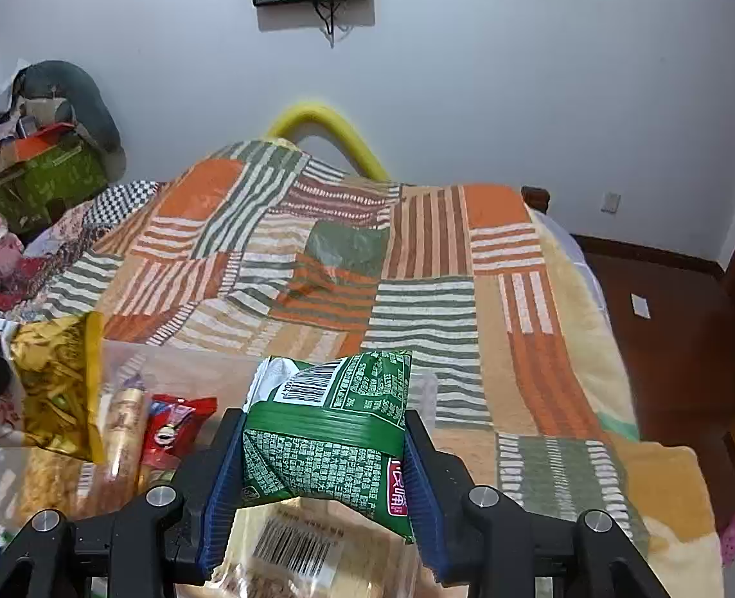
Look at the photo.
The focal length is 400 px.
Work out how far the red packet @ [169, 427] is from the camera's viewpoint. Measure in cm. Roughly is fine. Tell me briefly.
22 cm or so.
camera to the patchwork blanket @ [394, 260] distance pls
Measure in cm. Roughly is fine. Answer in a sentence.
The patchwork blanket @ [394, 260] sits about 55 cm away.
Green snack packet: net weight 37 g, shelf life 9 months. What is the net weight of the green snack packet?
37 g
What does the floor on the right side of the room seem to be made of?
It seems to be made of dark reddish-brown wood.
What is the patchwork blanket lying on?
The patchwork blanket is spread over a bed.
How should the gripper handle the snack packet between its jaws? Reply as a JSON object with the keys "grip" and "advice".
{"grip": "gentle", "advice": "Hold it by its sides without squeezing hard, so the wrapper doesn't burst and the contents aren't crushed."}
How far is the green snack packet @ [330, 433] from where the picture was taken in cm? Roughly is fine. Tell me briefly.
Around 10 cm.
